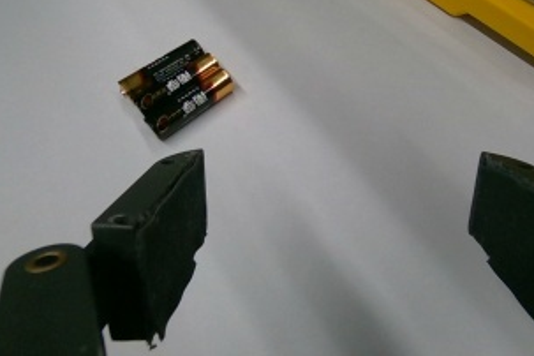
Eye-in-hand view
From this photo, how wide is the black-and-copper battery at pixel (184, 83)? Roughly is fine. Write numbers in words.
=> Five centimetres.
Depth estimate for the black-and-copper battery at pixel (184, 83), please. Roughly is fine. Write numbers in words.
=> Twenty-one centimetres.
